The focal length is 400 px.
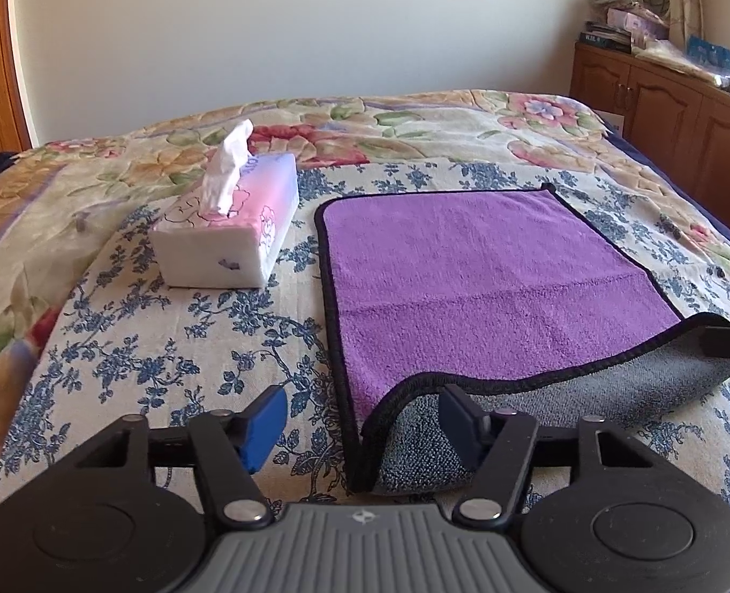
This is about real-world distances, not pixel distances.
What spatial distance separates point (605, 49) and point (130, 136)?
63.54 inches

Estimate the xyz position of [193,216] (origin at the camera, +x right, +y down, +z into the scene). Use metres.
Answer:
(-0.117, -0.055, 0.252)

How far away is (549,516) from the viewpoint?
0.055 meters

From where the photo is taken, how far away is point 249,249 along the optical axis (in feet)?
0.827

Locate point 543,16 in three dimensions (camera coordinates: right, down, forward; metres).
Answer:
(0.716, -1.129, 1.195)

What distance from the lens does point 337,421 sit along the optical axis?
0.616 ft

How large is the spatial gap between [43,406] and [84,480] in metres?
0.191

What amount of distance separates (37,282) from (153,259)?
0.533ft

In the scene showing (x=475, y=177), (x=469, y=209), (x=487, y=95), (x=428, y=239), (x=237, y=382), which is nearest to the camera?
(x=237, y=382)

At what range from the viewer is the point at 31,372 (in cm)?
22.2

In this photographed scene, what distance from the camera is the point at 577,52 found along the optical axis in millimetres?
1281

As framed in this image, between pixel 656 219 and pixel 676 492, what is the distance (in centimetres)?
44.5

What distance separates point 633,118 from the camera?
1.083 metres

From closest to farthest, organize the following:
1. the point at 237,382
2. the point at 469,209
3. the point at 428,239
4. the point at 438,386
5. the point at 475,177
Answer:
the point at 438,386
the point at 237,382
the point at 428,239
the point at 469,209
the point at 475,177

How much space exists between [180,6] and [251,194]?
1.320 metres

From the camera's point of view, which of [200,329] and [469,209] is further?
[469,209]

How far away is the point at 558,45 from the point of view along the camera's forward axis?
1.275 metres

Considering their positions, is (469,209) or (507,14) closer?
(469,209)

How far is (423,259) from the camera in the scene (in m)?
0.295

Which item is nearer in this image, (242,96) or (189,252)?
(189,252)

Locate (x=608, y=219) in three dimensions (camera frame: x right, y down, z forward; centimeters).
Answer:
(26.2, -8.4, 36.8)

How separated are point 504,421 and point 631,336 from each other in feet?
0.640

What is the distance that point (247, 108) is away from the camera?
703mm
